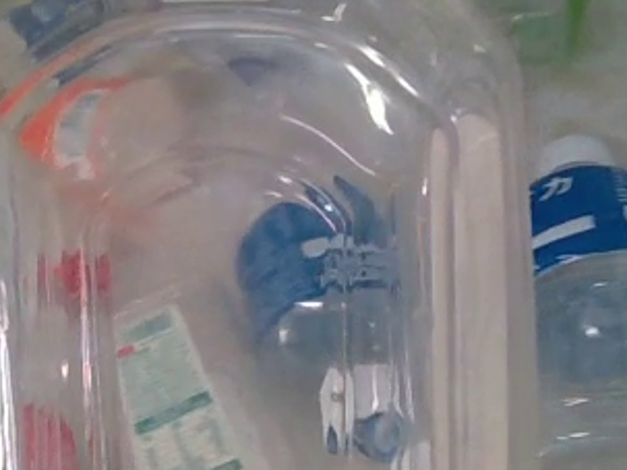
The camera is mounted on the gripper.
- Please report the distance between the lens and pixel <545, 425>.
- approx. 12.0 inches
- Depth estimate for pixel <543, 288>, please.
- approx. 10.8 inches
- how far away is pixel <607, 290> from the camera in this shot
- approx. 10.4 inches
